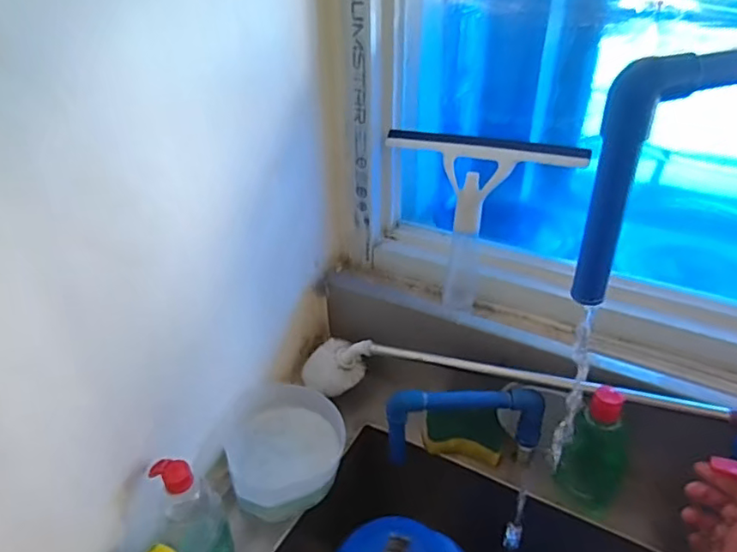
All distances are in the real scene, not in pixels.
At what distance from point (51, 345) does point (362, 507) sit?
587 mm

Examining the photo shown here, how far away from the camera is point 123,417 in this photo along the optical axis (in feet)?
1.682

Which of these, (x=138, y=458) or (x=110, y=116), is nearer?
(x=110, y=116)

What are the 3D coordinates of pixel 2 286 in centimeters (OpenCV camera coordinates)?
(-25.1, 0.7, 37.6)

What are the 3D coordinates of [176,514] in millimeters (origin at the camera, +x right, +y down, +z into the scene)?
(-189, 235, 549)

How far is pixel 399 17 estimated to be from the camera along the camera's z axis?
680 millimetres

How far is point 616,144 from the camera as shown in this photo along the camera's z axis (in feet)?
1.036

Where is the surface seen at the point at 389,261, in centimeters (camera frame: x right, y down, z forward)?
(3.0, -2.2, 83.5)

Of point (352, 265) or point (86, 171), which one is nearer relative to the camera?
point (86, 171)

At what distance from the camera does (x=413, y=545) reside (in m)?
0.571

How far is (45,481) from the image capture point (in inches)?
17.79

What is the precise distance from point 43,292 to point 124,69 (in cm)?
18.3

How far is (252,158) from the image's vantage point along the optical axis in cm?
60.8

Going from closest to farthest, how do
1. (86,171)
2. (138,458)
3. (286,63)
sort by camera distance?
(86,171) → (138,458) → (286,63)

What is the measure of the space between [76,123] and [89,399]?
231 millimetres

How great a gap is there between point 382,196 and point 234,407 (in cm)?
34.4

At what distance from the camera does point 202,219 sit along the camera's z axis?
559mm

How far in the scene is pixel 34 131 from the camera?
14.77 inches

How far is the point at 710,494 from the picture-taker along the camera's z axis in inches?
21.85

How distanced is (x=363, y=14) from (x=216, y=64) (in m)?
0.213

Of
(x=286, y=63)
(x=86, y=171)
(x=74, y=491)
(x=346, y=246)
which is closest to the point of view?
(x=86, y=171)

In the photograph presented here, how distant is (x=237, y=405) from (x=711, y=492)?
1.630ft

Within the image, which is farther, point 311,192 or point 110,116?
point 311,192
